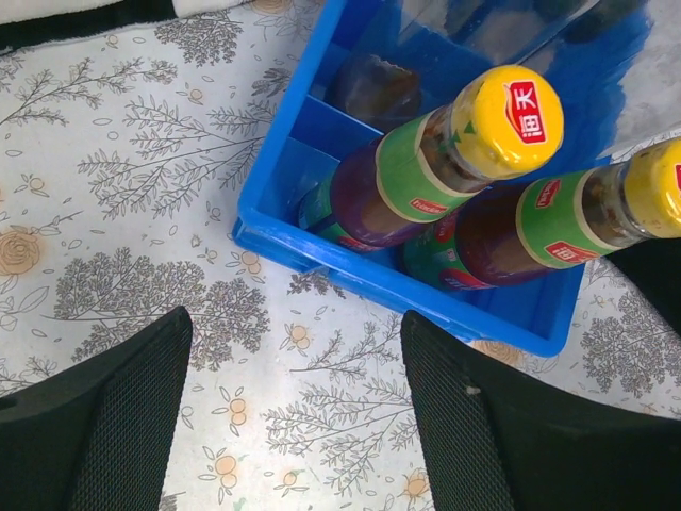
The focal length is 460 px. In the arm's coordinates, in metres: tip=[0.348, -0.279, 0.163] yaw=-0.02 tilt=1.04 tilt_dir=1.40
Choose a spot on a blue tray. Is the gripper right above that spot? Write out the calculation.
Blue tray: at (510, 306)
Where the gripper would land: (239, 323)
Offset right in the picture: about 0.161 m
Offset up in the picture: about 0.011 m
Picture right, in the arm's axes = (cos(yaw), sin(yaw)) = (cos(-0.02), sin(-0.02)) = (1.000, -0.020)
Picture up, in the arm's axes = (-sin(yaw), cos(yaw)) = (0.020, 1.000)
Move = offset right * picture right + offset up * picture up = 0.161 * (1.000, -0.020) + 0.011 * (0.020, 1.000) = (0.161, 0.008) m
New position = tip + move = (0.348, -0.279) + (0.161, 0.008) = (0.509, -0.271) m
Distance to move = sqrt(0.161^2 + 0.008^2) = 0.161 m
Lined up (within 0.02 m)? 0.161 >= 0.02, so no
